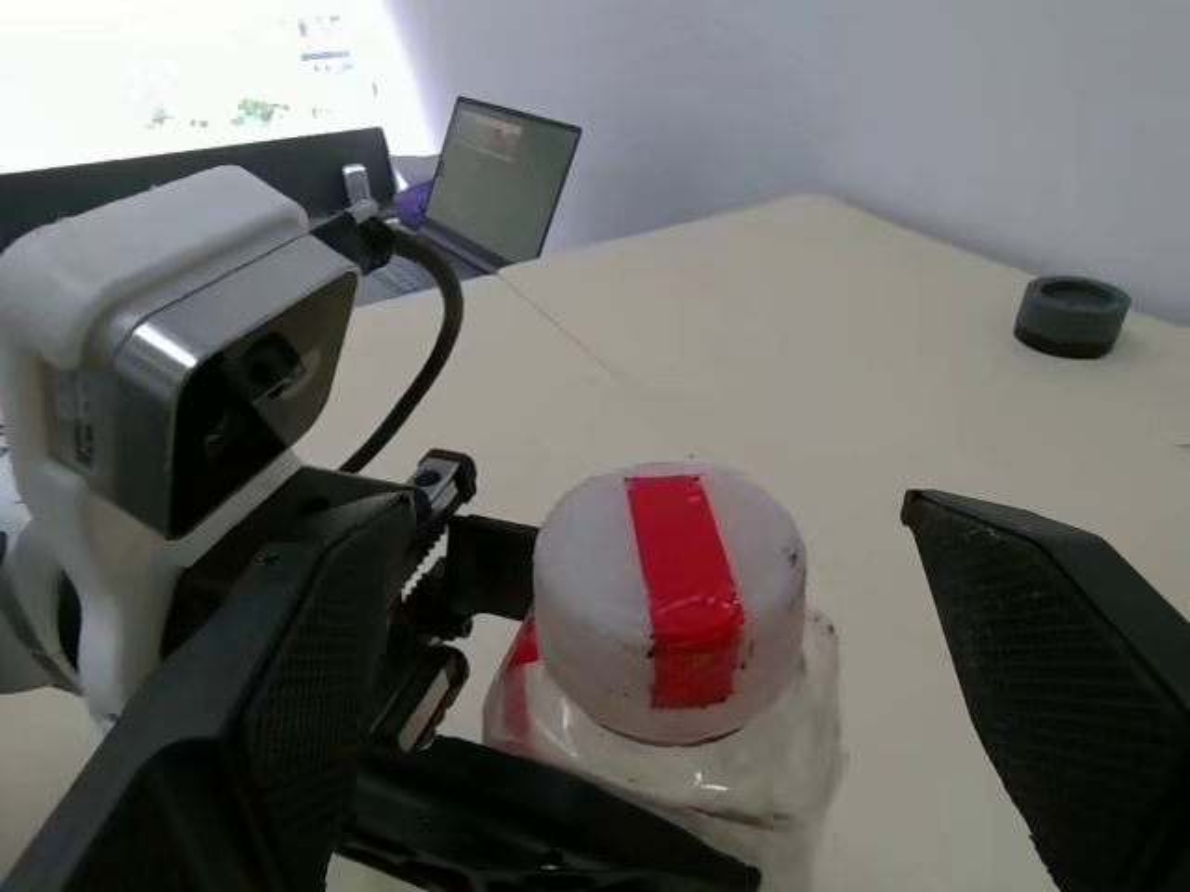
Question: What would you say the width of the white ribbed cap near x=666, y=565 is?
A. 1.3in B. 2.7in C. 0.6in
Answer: A

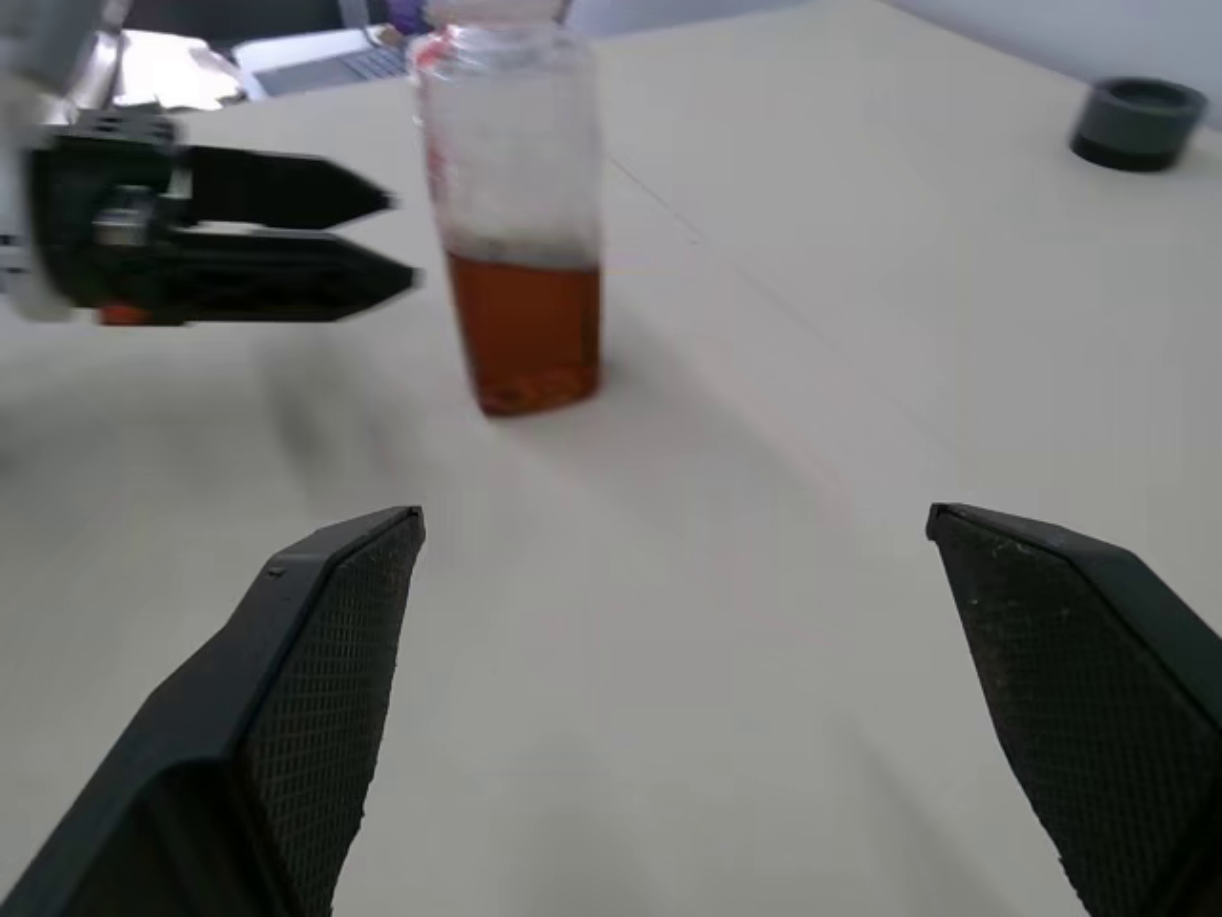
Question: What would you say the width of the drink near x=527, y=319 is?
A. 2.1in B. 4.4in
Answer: A

